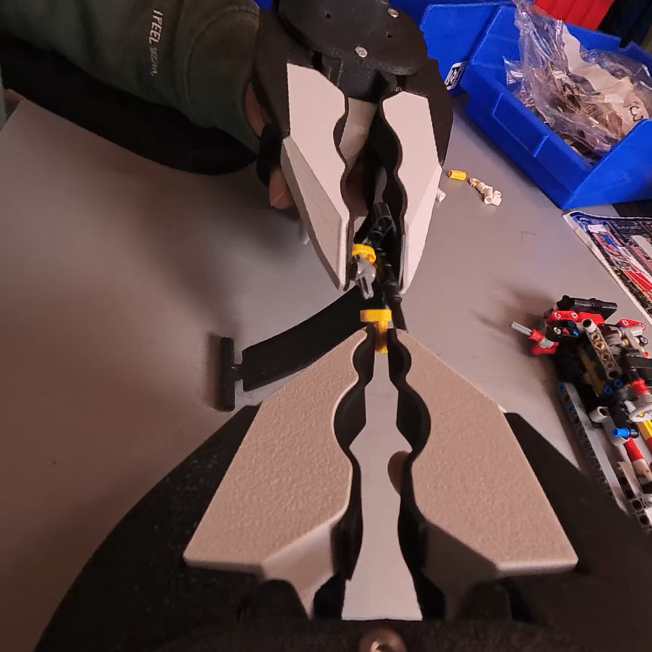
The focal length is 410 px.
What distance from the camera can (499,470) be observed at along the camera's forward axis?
0.238ft

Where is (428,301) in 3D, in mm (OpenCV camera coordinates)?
(75, -16, 284)

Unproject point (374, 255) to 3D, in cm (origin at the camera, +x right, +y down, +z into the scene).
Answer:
(2.2, -2.9, 17.3)

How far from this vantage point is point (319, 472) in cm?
7.7

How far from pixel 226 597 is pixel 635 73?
69.3cm

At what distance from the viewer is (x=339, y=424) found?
9.1 cm

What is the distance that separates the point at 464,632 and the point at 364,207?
226mm

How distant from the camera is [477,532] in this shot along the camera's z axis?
0.202ft

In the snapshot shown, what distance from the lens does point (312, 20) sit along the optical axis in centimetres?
20.3

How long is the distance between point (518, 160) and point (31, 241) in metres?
0.45

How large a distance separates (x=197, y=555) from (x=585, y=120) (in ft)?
1.59

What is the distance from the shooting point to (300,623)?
0.163 feet

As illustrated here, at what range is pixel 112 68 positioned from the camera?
1.000 ft

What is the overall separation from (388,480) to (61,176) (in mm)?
265

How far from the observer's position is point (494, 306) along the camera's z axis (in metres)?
0.30

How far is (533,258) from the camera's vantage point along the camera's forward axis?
13.79 inches

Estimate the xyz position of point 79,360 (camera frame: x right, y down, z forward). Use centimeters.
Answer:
(-11.2, 1.8, 20.7)
